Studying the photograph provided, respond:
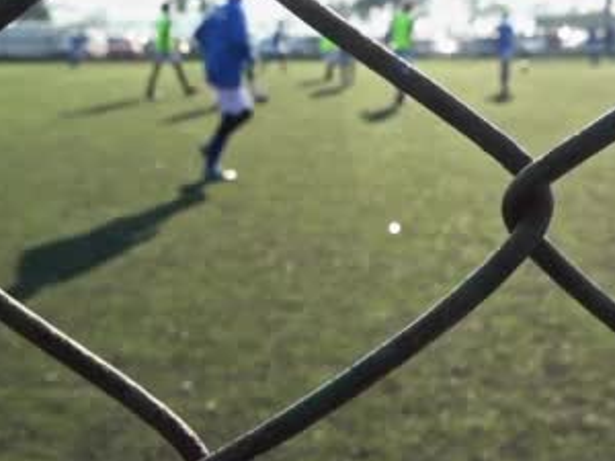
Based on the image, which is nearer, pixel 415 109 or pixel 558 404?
pixel 558 404

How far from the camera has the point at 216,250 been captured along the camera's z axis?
725cm

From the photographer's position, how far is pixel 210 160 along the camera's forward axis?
10472 millimetres

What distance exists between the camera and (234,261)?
22.7 ft

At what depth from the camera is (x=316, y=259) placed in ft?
22.7

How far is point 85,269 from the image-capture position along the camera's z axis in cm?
677

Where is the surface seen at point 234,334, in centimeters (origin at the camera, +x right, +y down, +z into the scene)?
(-40, 58, 526)

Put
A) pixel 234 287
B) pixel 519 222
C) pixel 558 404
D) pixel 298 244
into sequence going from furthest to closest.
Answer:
pixel 298 244, pixel 234 287, pixel 558 404, pixel 519 222

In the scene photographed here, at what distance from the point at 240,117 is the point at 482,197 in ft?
8.80

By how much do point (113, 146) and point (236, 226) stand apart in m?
5.98

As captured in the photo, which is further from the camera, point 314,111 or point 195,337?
point 314,111

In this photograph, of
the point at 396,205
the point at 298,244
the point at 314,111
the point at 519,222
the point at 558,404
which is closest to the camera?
the point at 519,222

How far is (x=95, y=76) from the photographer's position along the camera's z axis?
114 feet

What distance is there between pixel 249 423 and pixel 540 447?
1242mm

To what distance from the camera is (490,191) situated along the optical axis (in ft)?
32.1

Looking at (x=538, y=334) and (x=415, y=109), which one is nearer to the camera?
(x=538, y=334)

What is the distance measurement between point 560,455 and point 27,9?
11.2ft

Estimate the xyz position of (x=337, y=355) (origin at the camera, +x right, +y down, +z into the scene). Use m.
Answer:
(0.16, 0.65, 4.90)

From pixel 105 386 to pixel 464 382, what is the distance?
3.83m

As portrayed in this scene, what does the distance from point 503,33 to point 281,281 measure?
16306 mm

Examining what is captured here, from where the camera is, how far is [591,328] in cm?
523

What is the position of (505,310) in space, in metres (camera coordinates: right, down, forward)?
(1.19, 0.48, 5.64)

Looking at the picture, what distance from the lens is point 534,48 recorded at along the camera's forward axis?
5849 centimetres
